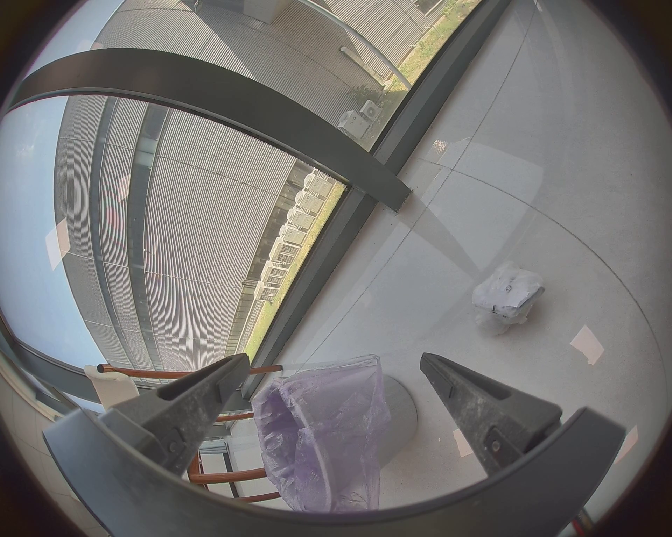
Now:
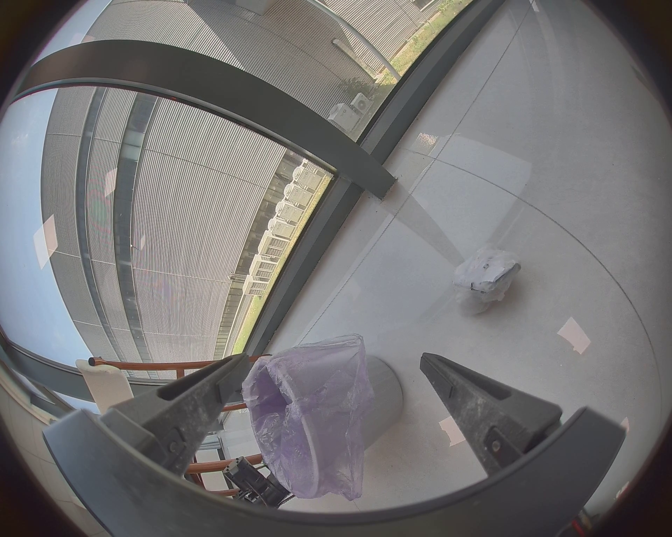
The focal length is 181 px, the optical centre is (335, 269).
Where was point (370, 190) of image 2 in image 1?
[384, 201]
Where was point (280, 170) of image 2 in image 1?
[292, 178]
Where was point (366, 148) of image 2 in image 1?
[380, 158]
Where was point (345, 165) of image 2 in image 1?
[359, 177]
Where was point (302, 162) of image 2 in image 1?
[313, 170]
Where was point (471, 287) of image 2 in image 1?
[493, 310]
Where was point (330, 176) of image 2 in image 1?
[342, 186]
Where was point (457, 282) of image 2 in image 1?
[477, 303]
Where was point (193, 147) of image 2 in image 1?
[205, 155]
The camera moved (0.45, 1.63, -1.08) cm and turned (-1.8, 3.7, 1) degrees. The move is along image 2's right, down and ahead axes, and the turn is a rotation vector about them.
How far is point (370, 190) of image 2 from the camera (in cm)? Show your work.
In image 1: (384, 201)
Lens distortion: small
With the camera's turn undone = (384, 201) rotated by (1.8, -3.7, -1) degrees = (371, 195)
Disparity in y = 195 - 190 = 5 px, too small to triangulate
Depth by eye: about 39.6 cm
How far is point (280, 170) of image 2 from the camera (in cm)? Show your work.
In image 1: (292, 178)
Lens distortion: too large to triangulate
Depth by eye: about 42.5 cm
